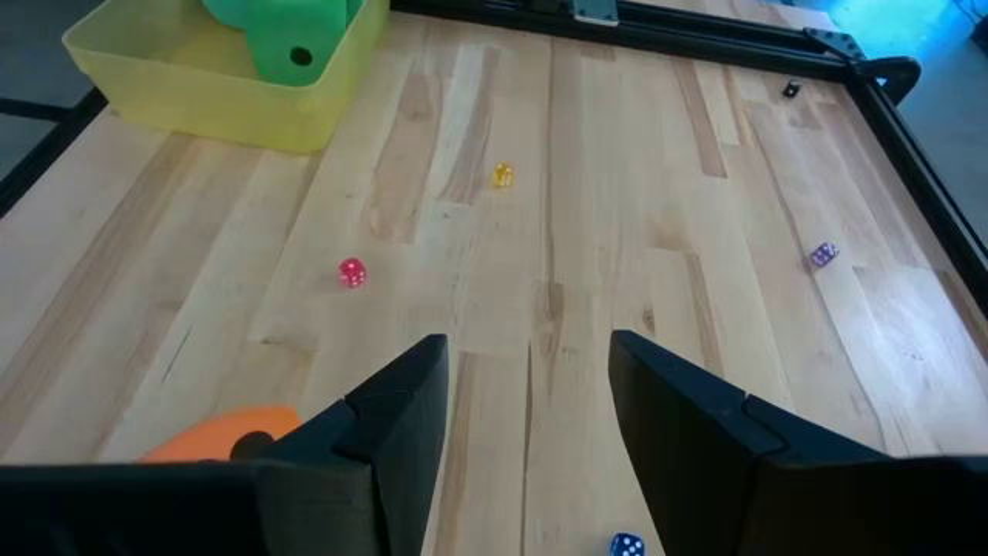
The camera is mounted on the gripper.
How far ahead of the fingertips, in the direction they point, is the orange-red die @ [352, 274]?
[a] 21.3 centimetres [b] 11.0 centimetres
[a] 21.3 centimetres
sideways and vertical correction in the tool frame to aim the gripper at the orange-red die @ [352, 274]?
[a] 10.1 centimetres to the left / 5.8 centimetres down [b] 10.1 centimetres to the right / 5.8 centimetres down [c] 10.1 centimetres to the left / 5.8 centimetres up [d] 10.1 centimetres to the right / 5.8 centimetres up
[a] 10.1 centimetres to the left / 5.8 centimetres down
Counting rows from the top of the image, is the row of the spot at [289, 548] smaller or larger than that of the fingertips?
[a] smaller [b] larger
[b] larger
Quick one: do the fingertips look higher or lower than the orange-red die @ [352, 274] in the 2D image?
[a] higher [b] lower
[b] lower
